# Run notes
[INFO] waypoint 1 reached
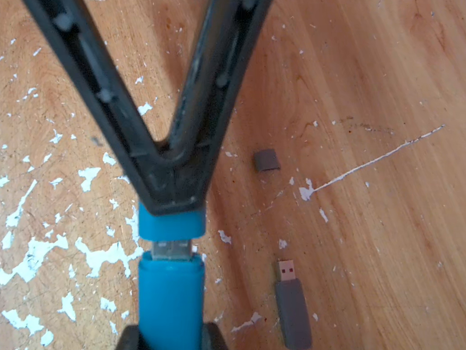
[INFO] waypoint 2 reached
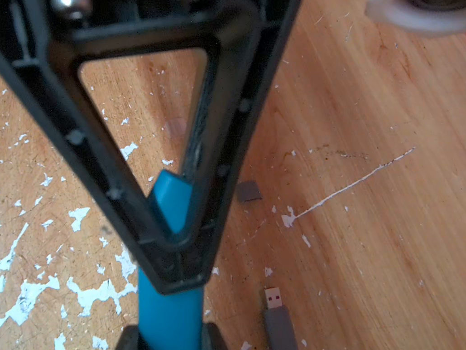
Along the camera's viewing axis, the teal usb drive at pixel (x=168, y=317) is 9.5 centimetres out.
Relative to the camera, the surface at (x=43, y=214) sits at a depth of 18.5 centimetres.
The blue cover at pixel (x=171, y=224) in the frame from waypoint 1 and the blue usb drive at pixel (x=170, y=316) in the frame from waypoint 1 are 2.5 centimetres apart.
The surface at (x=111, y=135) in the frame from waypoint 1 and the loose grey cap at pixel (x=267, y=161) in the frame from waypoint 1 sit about 18.8 centimetres from each other.
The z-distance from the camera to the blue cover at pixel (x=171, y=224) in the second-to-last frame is 8.9 centimetres.
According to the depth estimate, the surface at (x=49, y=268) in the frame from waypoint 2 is 17.7 centimetres from the camera.
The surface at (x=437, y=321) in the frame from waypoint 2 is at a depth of 29.7 centimetres.
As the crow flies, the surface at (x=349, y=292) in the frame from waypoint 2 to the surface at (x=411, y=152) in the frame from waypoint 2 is 16.5 centimetres.
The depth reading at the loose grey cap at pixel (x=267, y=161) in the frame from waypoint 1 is 24.7 centimetres.
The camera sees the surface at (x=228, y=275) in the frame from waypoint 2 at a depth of 22.9 centimetres.
